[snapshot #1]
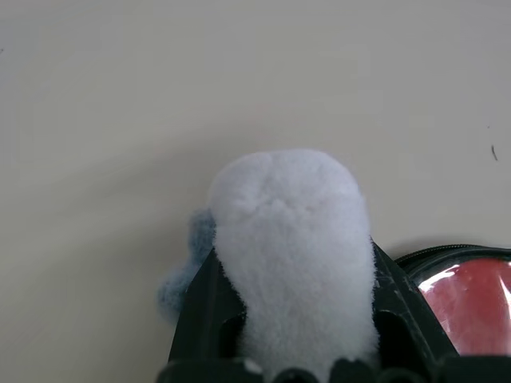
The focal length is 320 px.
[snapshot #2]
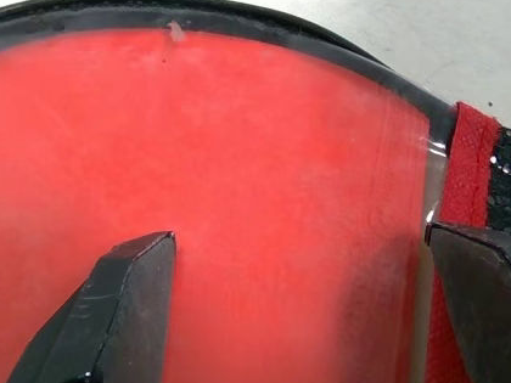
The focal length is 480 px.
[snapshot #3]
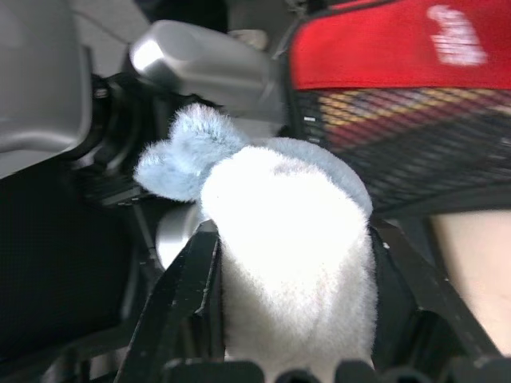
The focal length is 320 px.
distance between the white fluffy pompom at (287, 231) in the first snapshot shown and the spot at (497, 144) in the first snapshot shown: 19.6 cm
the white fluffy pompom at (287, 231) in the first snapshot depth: 6.6 cm
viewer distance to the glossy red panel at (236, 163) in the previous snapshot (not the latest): 12.2 cm
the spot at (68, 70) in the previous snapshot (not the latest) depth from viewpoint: 13.3 cm
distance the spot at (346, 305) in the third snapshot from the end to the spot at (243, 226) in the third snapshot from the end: 2.7 cm
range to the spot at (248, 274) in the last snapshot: 7.6 cm
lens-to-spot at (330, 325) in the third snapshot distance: 7.3 cm
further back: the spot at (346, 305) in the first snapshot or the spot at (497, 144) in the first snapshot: The spot at (497, 144) in the first snapshot
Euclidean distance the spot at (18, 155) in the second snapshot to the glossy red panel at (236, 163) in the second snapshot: 5.4 cm
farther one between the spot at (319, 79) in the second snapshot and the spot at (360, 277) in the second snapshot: The spot at (319, 79) in the second snapshot
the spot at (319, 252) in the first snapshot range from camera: 6.4 cm
